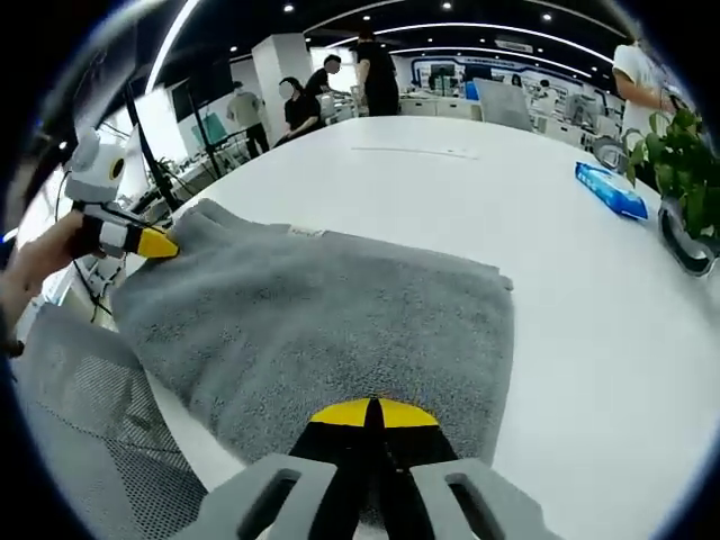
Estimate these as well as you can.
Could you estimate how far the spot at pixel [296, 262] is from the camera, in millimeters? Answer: Its depth is about 180 millimeters.
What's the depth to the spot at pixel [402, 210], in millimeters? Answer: The spot at pixel [402, 210] sits about 254 millimeters away.
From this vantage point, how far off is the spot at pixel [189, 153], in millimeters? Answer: Estimated at 2520 millimeters.
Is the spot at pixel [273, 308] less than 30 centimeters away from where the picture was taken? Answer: Yes
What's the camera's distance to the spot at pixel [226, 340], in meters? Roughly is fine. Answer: Roughly 0.14 meters.
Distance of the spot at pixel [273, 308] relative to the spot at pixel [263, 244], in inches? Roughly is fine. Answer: Somewhere around 3 inches.
